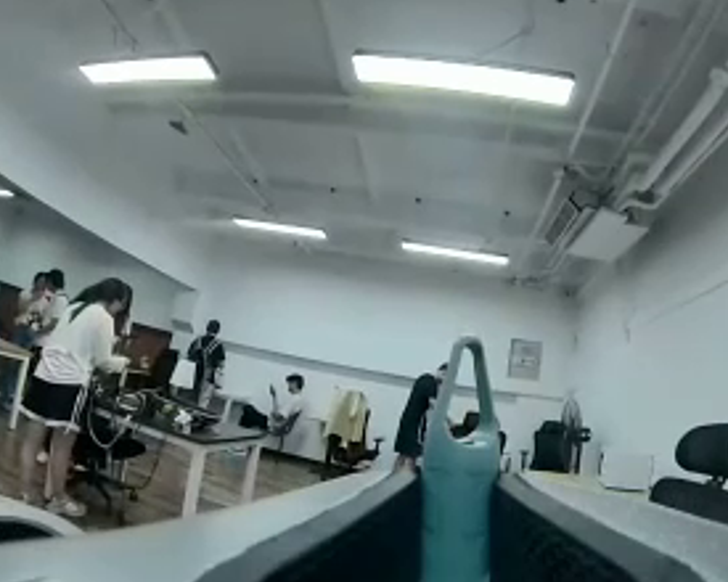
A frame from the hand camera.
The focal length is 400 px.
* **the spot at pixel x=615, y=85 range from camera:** 88 inches.
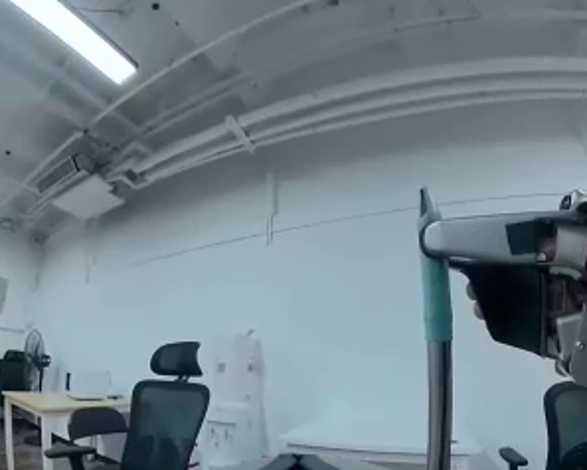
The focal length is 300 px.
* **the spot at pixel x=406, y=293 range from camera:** 70 inches.
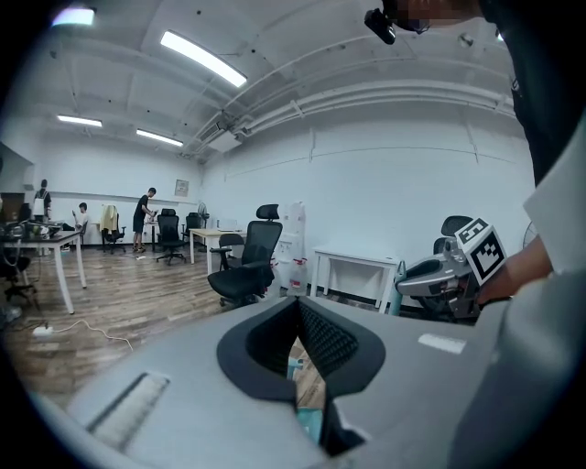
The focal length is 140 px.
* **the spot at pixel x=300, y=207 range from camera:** 81 inches.
